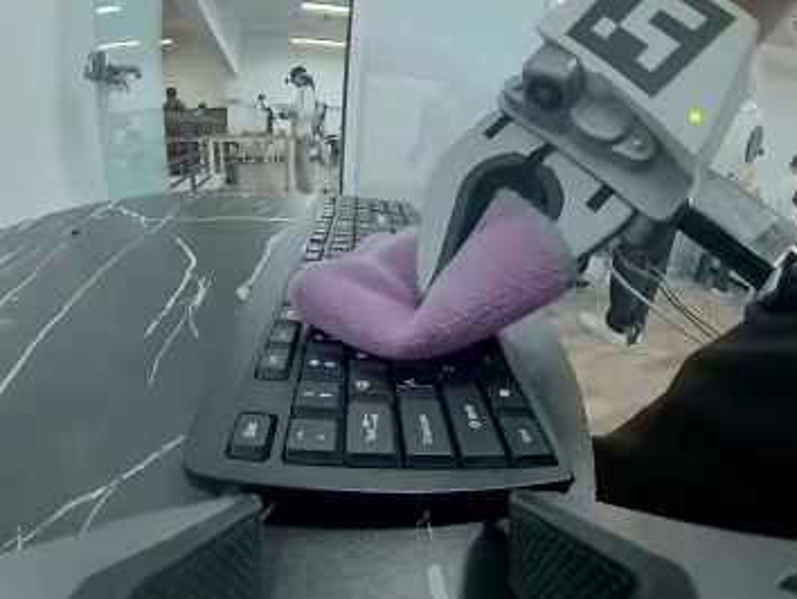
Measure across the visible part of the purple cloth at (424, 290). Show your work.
Real span ≈ 10.7 cm
Endpoints: (317, 327), (564, 242)
Span in pixels = √((564 − 317)² + (327 − 242)²) = 261 px
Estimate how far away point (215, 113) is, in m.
3.325
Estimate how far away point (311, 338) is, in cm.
15.3
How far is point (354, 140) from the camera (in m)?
1.690
